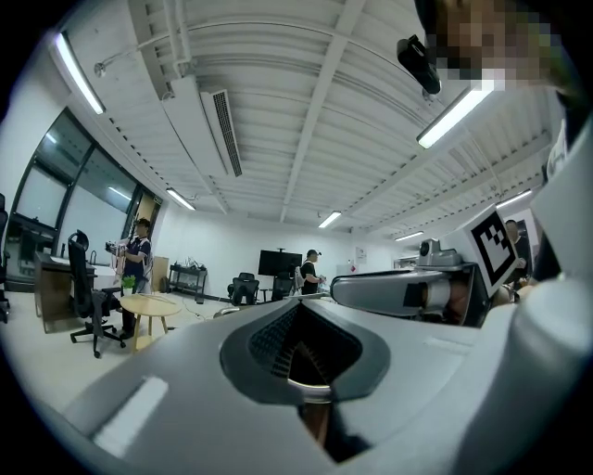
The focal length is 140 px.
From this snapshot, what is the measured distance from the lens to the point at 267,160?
2.13 metres

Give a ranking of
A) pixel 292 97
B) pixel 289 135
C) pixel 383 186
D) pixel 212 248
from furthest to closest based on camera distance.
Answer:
pixel 212 248
pixel 383 186
pixel 289 135
pixel 292 97

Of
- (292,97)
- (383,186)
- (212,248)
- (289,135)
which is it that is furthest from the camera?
(212,248)

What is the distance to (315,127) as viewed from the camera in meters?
1.59

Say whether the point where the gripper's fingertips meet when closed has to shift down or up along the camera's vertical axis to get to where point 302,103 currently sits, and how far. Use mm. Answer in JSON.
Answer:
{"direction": "up", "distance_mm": 1459}

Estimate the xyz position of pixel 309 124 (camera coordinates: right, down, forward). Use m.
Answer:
(0.122, -1.243, 1.514)

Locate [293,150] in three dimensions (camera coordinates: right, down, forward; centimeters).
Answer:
(-8.8, -111.6, 195.3)

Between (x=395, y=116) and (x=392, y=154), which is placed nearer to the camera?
(x=395, y=116)

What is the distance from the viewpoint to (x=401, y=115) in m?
1.22

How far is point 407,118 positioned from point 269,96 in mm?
1698

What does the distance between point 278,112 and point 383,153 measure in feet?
5.26

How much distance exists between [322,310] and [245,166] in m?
2.62

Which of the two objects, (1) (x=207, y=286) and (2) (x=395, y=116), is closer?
(2) (x=395, y=116)

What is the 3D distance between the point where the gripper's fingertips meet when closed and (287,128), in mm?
2024

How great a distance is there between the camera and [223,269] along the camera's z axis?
3326 mm

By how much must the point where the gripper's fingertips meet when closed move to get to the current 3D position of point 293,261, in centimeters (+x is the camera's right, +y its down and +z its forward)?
(-16.9, 94.0, 365.5)

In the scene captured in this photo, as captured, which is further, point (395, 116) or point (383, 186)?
point (383, 186)

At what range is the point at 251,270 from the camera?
3.52 meters

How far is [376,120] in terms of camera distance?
136.6 centimetres

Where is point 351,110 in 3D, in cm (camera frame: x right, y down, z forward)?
(62.3, -135.5, 132.7)

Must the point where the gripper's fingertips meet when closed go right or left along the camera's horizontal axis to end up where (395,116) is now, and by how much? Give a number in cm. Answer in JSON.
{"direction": "right", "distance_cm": 117.6}

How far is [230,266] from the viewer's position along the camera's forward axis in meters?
3.40

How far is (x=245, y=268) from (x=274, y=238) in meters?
1.16

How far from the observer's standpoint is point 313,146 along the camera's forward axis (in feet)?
6.09

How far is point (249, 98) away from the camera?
1.25m

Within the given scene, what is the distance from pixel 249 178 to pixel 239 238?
6.123 feet

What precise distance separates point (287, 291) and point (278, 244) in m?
1.34
